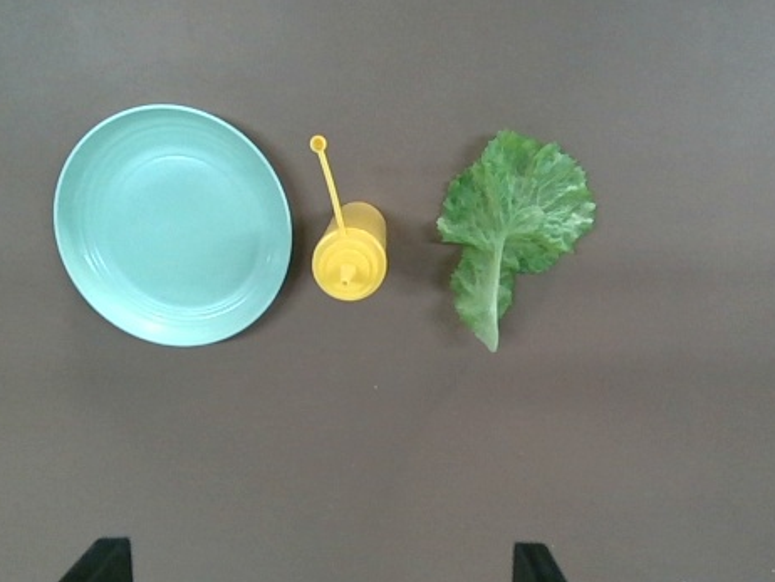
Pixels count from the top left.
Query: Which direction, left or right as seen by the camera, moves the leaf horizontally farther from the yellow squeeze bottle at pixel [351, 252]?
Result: Right
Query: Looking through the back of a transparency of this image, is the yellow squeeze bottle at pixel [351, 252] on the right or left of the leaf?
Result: Right
